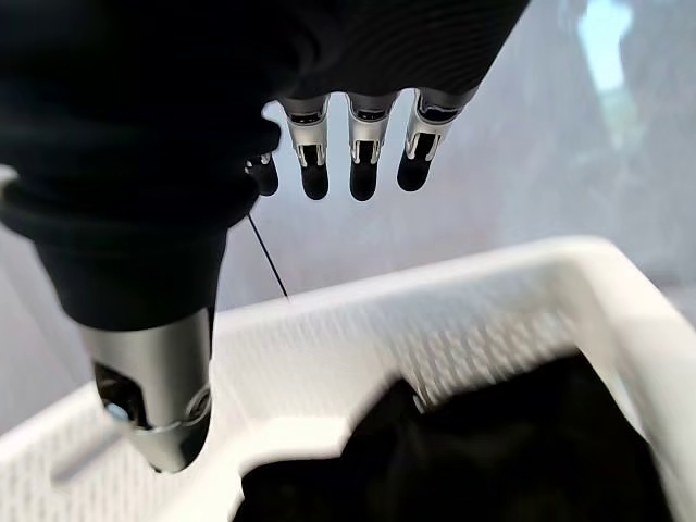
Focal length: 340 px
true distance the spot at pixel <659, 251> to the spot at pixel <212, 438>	50.1 cm.
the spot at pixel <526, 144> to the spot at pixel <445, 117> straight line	32.4 cm.
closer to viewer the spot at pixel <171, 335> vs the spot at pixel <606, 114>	The spot at pixel <171, 335>.
